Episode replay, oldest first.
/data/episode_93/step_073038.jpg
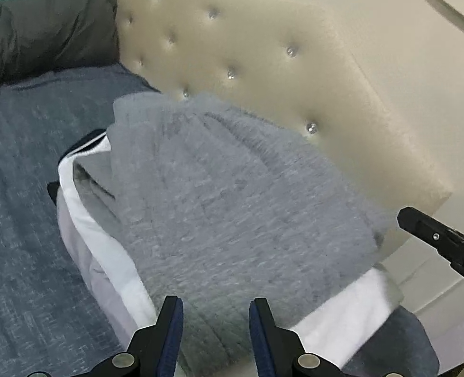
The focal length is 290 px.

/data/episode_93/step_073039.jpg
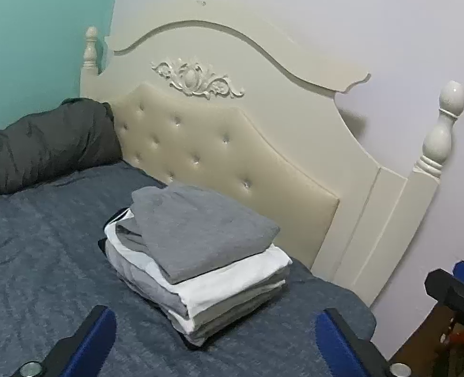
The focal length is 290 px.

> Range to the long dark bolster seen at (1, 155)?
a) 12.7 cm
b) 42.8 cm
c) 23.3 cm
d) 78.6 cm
d) 78.6 cm
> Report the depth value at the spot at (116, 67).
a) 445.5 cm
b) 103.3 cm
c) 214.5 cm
b) 103.3 cm
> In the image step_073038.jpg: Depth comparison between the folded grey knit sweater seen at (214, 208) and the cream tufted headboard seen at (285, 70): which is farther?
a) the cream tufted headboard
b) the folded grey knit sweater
a) the cream tufted headboard
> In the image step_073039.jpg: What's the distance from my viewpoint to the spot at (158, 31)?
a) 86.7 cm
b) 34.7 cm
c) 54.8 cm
a) 86.7 cm
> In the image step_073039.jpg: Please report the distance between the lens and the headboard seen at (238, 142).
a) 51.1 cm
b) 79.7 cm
b) 79.7 cm
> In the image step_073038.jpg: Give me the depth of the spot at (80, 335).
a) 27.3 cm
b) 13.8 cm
a) 27.3 cm
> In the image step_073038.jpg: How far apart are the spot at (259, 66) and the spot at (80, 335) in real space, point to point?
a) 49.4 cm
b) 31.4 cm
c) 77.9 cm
a) 49.4 cm
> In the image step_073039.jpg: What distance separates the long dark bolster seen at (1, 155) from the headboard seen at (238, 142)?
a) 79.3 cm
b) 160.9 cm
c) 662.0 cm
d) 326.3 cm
a) 79.3 cm
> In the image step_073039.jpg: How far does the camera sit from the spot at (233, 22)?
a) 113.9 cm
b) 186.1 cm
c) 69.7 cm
c) 69.7 cm
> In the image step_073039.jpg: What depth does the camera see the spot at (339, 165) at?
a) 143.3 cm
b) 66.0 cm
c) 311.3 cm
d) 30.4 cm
b) 66.0 cm
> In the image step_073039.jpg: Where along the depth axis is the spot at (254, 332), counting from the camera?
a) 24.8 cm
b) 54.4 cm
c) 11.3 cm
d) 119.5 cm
b) 54.4 cm
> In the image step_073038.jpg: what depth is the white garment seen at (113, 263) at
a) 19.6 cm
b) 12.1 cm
a) 19.6 cm
